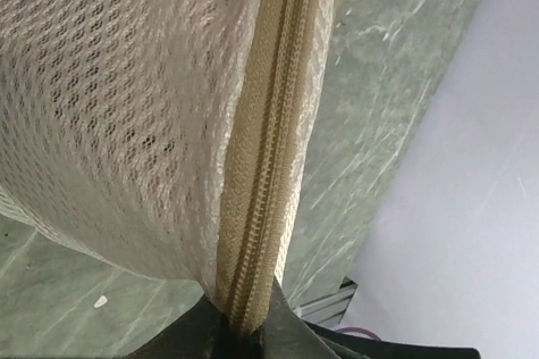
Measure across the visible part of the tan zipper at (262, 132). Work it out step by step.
Physical size ≈ 1.3 cm
Edge pixels: (233, 127), (297, 140)
Apparent size = √((297 − 233)² + (140 − 127)²) = 65 px
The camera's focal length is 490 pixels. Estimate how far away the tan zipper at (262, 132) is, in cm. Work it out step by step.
Distance = focal length × physical size / apparent size = 490 × 1.3 / 65 = 9.8 cm
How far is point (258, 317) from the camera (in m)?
0.099
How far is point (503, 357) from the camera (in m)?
0.635
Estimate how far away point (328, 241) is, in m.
0.584
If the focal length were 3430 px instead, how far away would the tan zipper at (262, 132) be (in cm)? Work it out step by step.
Distance = focal length × physical size / apparent size = 3430 × 1.3 / 65 = 68.6 cm
